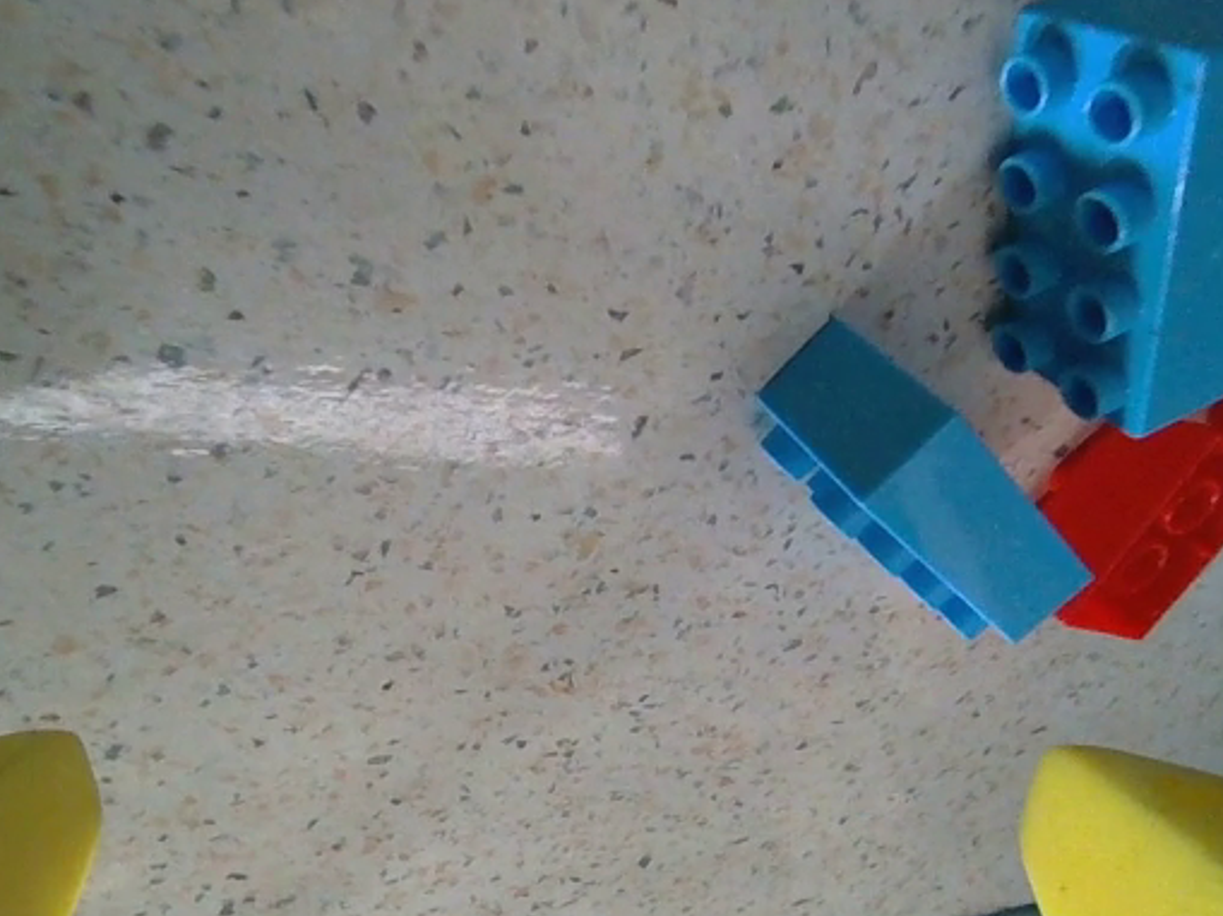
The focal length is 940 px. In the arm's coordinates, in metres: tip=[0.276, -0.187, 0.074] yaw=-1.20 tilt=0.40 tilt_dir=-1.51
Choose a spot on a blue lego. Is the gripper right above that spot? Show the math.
Blue lego: at (897, 470)
Spot straight below the gripper: (402, 454)
Gap right in the image ≈ 0.066 m
Gap up in the image ≈ 0.001 m
Image right, in the arm's axes = (cos(yaw), sin(yaw)) = (cos(-1.20), sin(-1.20)) = (0.362, -0.932)
Image up, in the arm's axes = (-sin(yaw), cos(yaw)) = (0.932, 0.362)
Move = gap right × image right + gap up × image up = 0.066 × (0.362, -0.932) + 0.001 × (0.932, 0.362) = (0.025, -0.061) m
Target = tip + move = (0.276, -0.187) + (0.025, -0.061) = (0.301, -0.248) m
Distance to move = √(0.025² + (-0.061)²) = 0.066 m
Lined up (within 0.02 m)? 0.066 ≥ 0.02, so no
